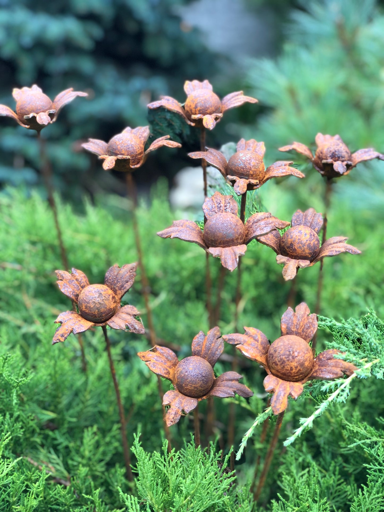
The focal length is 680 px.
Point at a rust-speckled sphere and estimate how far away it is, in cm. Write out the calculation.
Position in the image: (290, 358)
Opposite edges: (274, 341), (307, 375)
Span in the image = sqrt((307 - 274)**2 + (375 - 341)**2) = 47 px
Physical span ~ 3.8 cm
Distance from the camera = focal length * physical span / span in the image = 680 * 3.8 / 47 = 55.0 cm
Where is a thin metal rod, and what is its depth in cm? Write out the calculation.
Position in the image: (120, 410)
Opposite edges: (103, 325), (131, 481)
Span in the image = sqrt((131 - 103)**2 + (481 - 325)**2) = 158 px
Physical span ~ 16.2 cm
Distance from the camera = focal length * physical span / span in the image = 680 * 16.2 / 158 = 69.7 cm
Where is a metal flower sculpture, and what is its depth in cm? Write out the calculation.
Position in the image: (290, 356)
Opposite edges: (223, 336), (349, 375)
Span in the image = sqrt((349 - 223)**2 + (375 - 336)**2) = 132 px
Physical span ~ 10.7 cm
Distance from the camera = focal length * physical span / span in the image = 680 * 10.7 / 132 = 55.1 cm
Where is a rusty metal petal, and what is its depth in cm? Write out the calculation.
Position in the image: (184, 232)
Opposite edges: (159, 231), (202, 236)
Span in the image = sqrt((202 - 159)**2 + (236 - 231)**2) = 43 px
Physical span ~ 3.7 cm
Distance from the camera = focal length * physical span / span in the image = 680 * 3.7 / 43 = 58.5 cm
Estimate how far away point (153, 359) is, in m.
0.58
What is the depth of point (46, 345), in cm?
79.8
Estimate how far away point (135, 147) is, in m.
0.64
